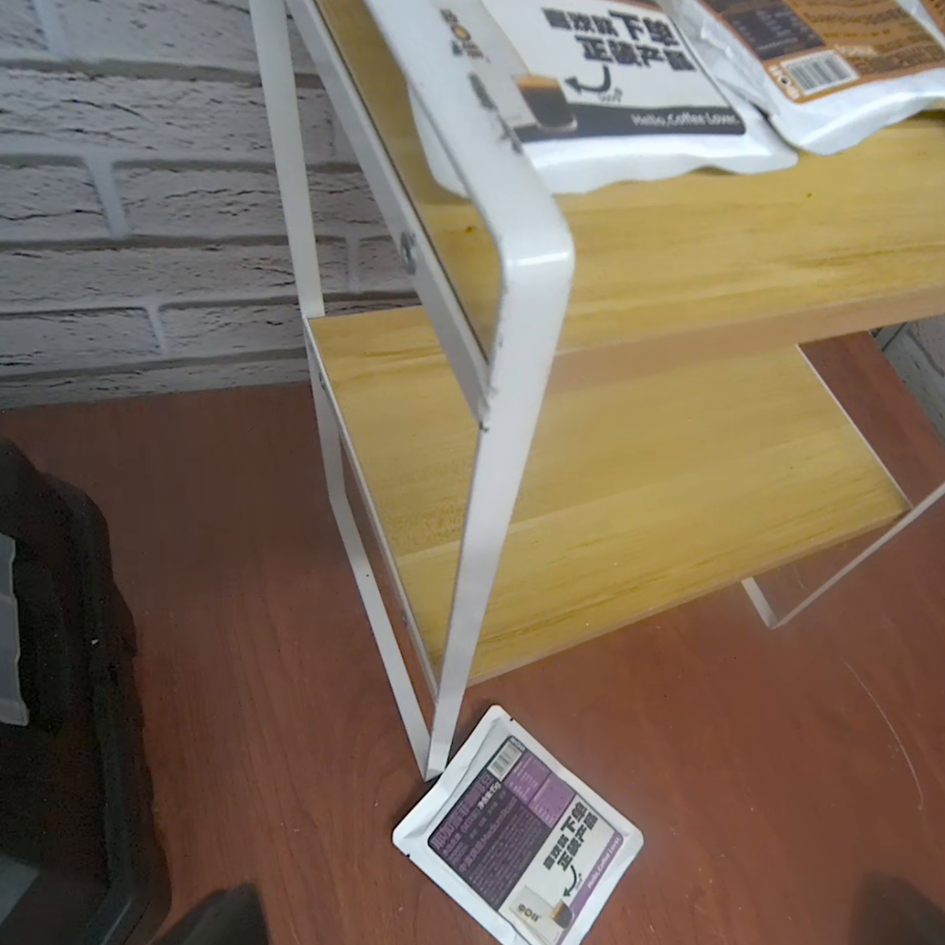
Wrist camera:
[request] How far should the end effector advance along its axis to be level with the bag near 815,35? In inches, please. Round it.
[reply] 6
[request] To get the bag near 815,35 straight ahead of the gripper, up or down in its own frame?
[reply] up
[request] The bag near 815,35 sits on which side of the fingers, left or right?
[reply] right
